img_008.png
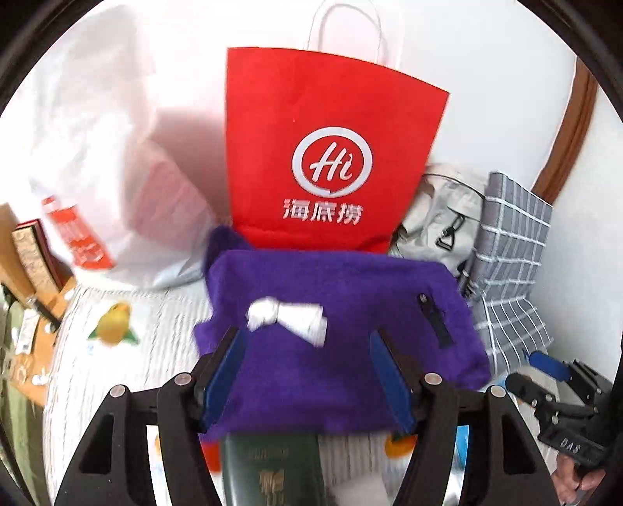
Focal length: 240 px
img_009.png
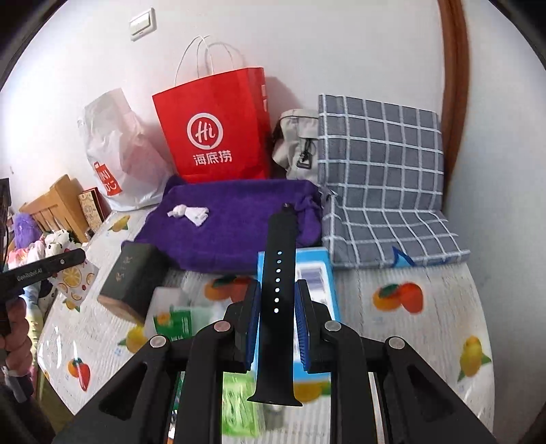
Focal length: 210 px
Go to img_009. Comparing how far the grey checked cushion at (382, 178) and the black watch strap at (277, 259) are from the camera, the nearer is the black watch strap.
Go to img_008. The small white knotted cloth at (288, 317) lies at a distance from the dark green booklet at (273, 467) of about 17 cm.
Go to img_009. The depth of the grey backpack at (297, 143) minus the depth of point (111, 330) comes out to 17 cm.
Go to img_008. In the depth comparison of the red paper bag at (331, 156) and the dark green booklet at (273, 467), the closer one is the dark green booklet.
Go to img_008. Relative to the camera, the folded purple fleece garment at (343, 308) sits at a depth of 30 cm.
